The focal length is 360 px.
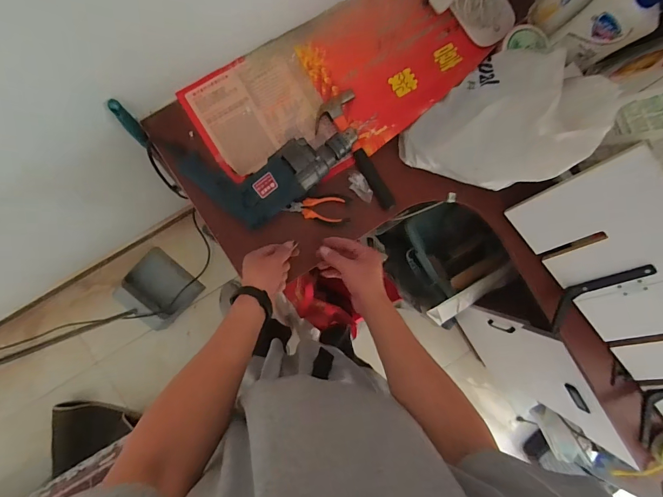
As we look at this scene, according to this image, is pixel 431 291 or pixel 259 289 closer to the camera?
pixel 259 289

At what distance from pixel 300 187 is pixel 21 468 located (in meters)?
1.84

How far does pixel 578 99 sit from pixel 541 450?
1.43 metres

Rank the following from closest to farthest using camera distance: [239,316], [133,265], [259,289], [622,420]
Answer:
1. [239,316]
2. [259,289]
3. [622,420]
4. [133,265]

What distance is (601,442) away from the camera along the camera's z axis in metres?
0.88

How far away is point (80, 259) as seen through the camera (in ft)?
4.12

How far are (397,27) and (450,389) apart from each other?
2.199 ft

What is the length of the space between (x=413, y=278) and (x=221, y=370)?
37.43 inches

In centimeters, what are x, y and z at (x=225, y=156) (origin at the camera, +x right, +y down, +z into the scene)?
(-20.1, -17.5, 67.8)

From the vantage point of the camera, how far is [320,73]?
2.278 feet

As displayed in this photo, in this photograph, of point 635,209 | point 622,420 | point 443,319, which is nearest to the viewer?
point 635,209

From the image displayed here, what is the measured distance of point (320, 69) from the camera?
69.4 centimetres

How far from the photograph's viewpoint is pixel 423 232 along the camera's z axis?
1196 mm

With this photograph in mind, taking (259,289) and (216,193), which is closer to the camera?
(259,289)

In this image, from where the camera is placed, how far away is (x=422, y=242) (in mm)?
1218

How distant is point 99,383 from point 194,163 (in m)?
1.34

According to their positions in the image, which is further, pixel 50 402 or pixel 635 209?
pixel 50 402

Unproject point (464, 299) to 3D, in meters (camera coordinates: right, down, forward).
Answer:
(0.434, 0.167, 1.168)

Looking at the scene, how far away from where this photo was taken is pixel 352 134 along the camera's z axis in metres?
0.64

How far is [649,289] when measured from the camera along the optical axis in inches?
25.07

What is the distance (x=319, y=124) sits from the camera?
69.0 centimetres

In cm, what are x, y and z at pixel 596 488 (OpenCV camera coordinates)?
(28.1, 25.4, 37.9)

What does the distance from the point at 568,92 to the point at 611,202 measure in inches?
8.67
